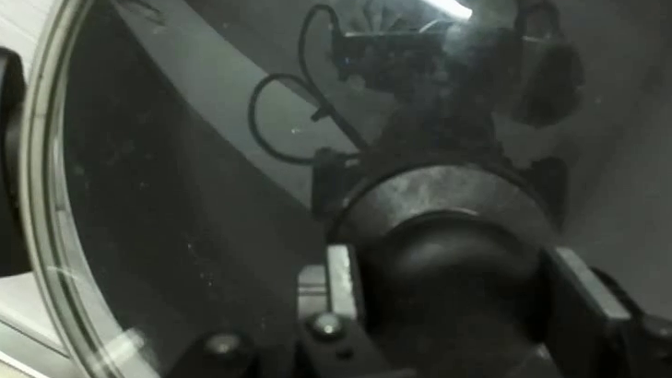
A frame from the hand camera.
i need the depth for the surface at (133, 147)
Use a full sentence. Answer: From where the picture was taken, the surface at (133, 147) is about 20.9cm away.
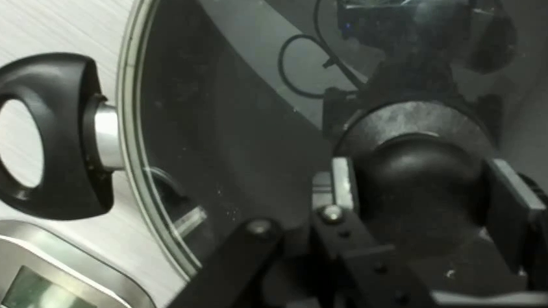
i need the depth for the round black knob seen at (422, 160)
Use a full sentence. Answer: From where the picture was taken, the round black knob seen at (422, 160) is about 15.1cm away.
